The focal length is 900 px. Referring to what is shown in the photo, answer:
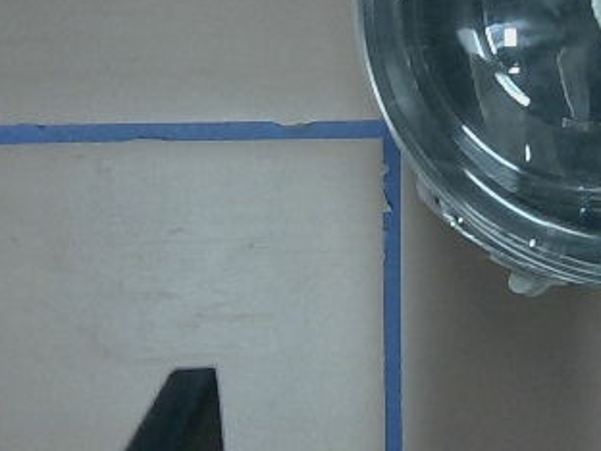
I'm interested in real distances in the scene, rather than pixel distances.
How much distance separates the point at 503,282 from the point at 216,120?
18.2 centimetres

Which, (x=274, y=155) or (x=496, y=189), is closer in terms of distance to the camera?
(x=496, y=189)

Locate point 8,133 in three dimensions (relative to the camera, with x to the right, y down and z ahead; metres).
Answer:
(-0.156, -0.050, 0.510)

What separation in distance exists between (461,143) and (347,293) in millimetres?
164

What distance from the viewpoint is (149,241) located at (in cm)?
51.6

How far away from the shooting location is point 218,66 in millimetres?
491

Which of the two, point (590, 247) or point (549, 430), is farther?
point (549, 430)

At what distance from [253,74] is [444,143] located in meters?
0.16

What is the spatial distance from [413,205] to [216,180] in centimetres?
10.9

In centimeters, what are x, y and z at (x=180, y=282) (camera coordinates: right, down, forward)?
(-6.6, 3.1, 52.0)

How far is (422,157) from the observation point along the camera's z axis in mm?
354

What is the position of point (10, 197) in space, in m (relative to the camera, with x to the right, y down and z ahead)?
(-0.157, -0.016, 0.518)

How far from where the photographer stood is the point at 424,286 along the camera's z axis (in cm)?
50.5

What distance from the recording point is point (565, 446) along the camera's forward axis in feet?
1.70

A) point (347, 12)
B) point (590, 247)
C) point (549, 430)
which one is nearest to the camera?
point (590, 247)

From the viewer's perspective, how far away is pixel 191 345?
527 millimetres

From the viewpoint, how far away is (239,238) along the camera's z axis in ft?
1.67

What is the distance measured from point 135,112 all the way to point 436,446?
253 mm

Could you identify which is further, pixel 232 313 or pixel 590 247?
pixel 232 313

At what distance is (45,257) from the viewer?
0.52 m

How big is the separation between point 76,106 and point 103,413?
0.17m

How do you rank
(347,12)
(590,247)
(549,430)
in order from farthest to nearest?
1. (549,430)
2. (347,12)
3. (590,247)

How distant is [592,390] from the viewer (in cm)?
50.8
